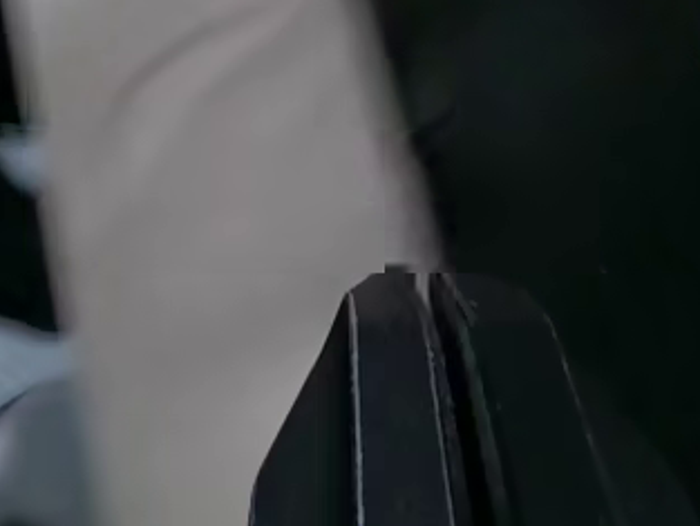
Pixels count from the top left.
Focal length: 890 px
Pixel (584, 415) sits 6.9 cm from the camera.
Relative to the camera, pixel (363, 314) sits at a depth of 7.9 cm.
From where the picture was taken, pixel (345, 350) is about 7.7 cm away.
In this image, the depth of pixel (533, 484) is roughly 6.3 cm.
